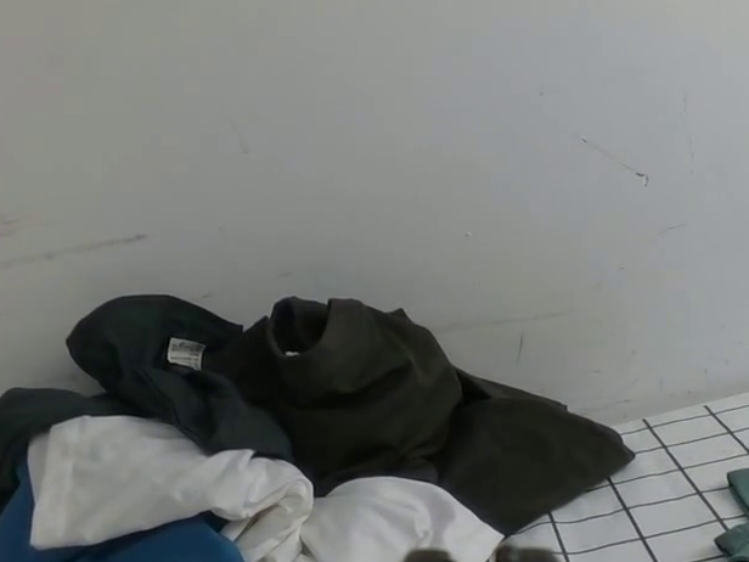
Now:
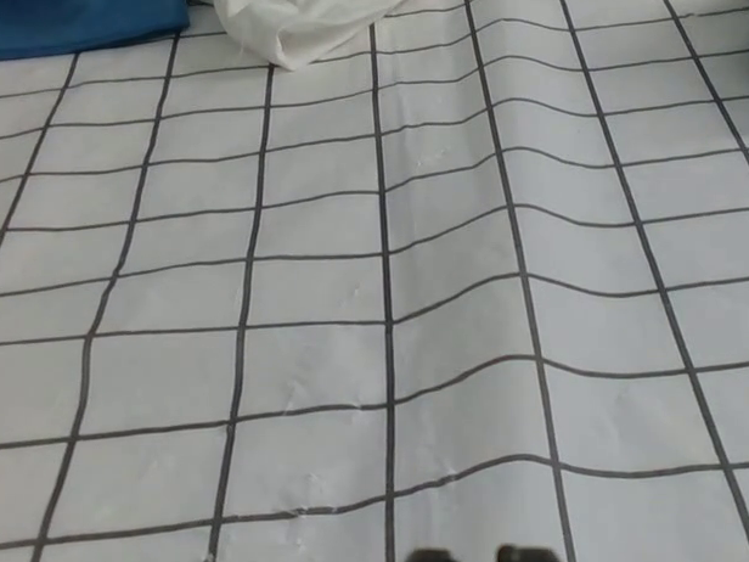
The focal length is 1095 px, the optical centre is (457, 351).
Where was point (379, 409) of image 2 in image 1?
out of view
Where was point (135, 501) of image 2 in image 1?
out of view
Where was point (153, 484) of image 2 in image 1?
out of view
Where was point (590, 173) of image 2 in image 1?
out of view
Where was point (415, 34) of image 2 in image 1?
out of view
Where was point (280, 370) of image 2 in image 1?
out of view
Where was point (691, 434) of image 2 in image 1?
out of view
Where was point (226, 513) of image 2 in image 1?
out of view
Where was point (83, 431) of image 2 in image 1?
out of view
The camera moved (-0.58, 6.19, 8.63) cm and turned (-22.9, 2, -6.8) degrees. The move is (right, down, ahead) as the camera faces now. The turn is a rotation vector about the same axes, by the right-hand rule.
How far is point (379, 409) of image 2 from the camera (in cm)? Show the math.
In image 1: out of view, so can't triangulate
Estimated depth: about 32.8 cm
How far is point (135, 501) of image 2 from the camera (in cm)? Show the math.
In image 1: out of view, so can't triangulate
Estimated depth: about 30.8 cm
